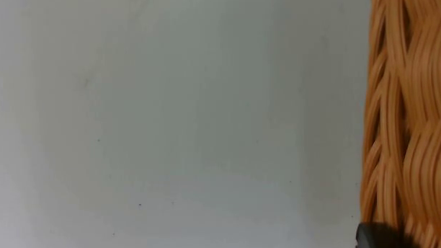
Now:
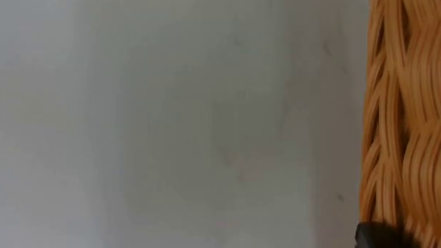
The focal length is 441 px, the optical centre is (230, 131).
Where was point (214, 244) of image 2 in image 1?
[323, 50]
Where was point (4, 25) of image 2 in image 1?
out of view
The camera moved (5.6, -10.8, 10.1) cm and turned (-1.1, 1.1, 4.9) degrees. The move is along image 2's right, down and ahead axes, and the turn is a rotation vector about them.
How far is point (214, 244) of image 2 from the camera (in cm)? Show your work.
In image 1: (323, 50)
Lens distortion: small
Without the rotation = (323, 50) rotated by (1.1, -1.1, -4.9) degrees = (307, 34)
Disparity in y = 34 - 244 = -210 px
Pixels from centre = 34 - 131 = -97 px
Depth = (focal length · move down - pixels from centre · move ahead) / disparity = (441 · (-10.8) - (-97) · 10.1) / (-210) = (-4762.8 - (-979.7)) / (-210) = -3783.1 / (-210) = 18.0 cm
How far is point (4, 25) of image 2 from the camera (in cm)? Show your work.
In image 1: out of view, so can't triangulate
Depth by eye ≈ 15.5 cm
